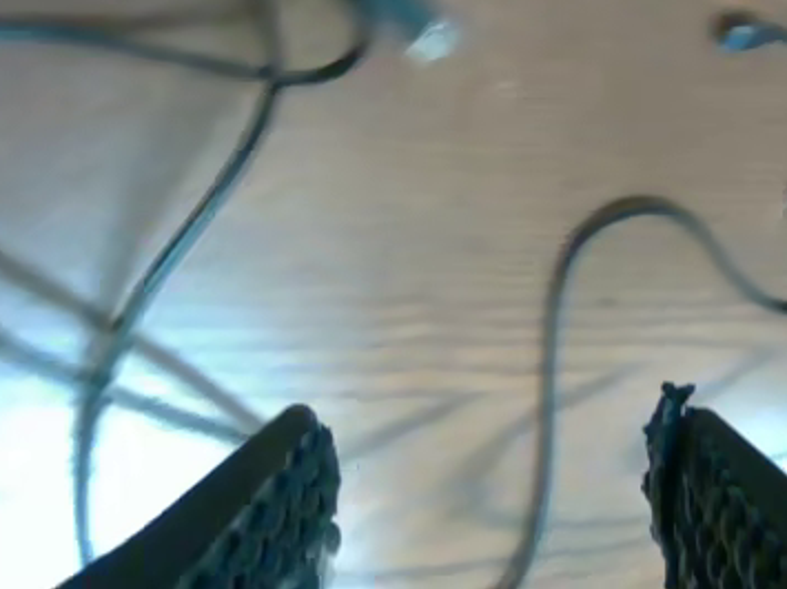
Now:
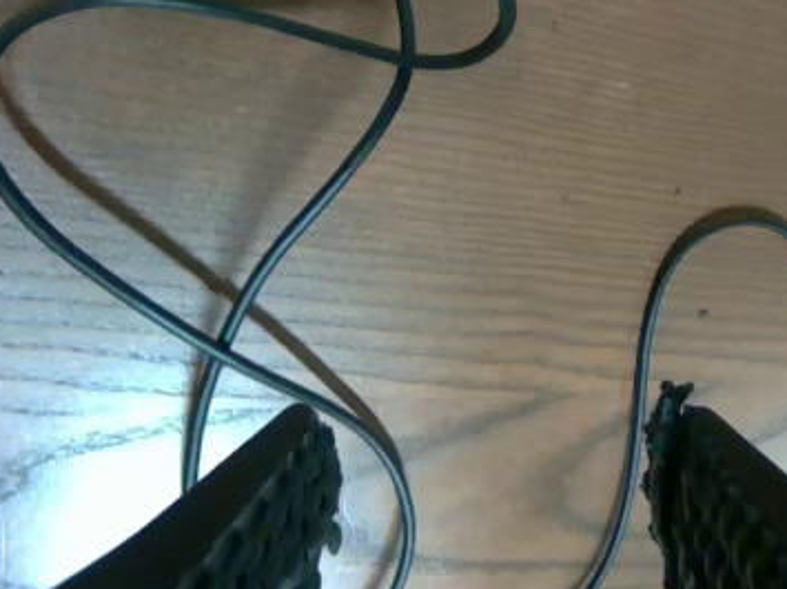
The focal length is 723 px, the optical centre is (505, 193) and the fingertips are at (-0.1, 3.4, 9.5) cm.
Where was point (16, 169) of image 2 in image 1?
out of view
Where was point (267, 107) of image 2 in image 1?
[134, 134]
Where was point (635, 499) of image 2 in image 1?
[555, 491]
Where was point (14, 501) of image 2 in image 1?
out of view
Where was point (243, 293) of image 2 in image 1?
[124, 326]
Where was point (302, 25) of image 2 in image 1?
[162, 48]
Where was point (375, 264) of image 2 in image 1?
[265, 283]
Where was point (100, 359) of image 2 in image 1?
out of view
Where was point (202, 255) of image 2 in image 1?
[76, 291]
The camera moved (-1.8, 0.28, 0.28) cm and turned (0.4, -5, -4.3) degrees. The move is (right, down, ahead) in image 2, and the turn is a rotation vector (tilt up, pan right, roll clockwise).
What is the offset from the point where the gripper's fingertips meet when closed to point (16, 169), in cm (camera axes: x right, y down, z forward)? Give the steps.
Match in image 1: out of view, so can't triangulate
Depth ≈ 20.3 cm
Right of the camera ≈ -13.9 cm
Down from the camera ≈ -0.7 cm
Offset = (right, down, depth) − fingertips = (-13.9, -0.7, 20.3) − (-0.1, 3.4, 9.5) = (-13.8, -4.1, 10.8) cm
Between the fingers? no
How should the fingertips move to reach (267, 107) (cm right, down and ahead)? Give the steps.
Match in image 1: (134, 134)
Lens distortion: small
Without the rotation = (134, 134) rotated by (-0.4, 5, 4.3) degrees = (216, 117)
Parallax in x = 216 − 267 = -51 px
Pixels from centre = 216 − 505 = -289 px
Depth = (focal length × move right − pixels from centre × move ahead) / parallax = (723 × (-1.8) − (-289) × 0.28) / (-51) = (-1301.4 − (-80.92)) / (-51) = -1220.48 / (-51) = 23.9 cm
Right of the camera = (x − centre x) × depth / focal length = (267 − 505) × 23.9 / 723 = -7.9 cm
Down from the camera = (y − centre y) × depth / focal length = (107 − 193) × 23.9 / 723 = -2.8 cm
Offset = (right, down, depth) − fingertips = (-7.9, -2.8, 23.9) − (-0.1, 3.4, 9.5) = (-7.8, -6.2, 14.4) cm
Between the fingers? no
